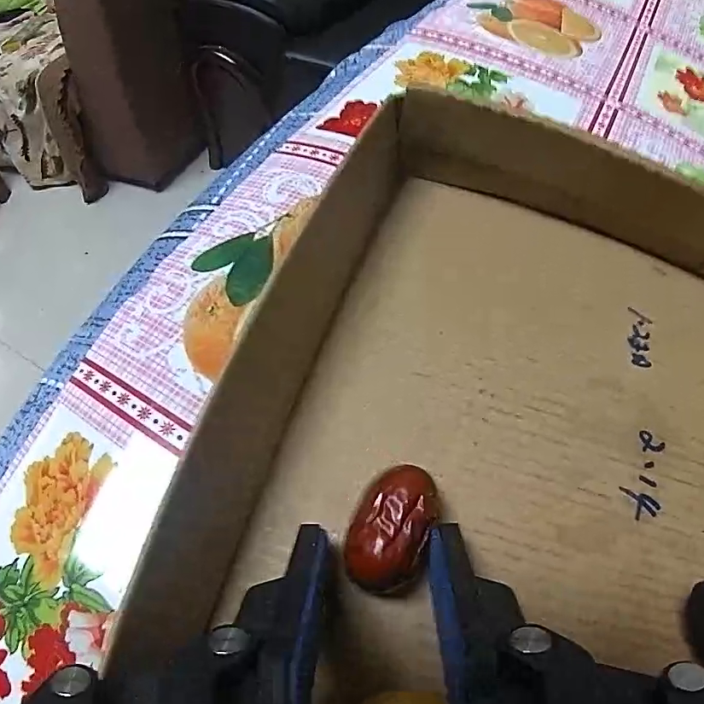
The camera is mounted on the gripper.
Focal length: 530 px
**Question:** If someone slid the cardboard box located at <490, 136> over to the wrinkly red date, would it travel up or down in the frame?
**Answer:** down

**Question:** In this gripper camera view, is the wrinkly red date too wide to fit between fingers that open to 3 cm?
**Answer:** no

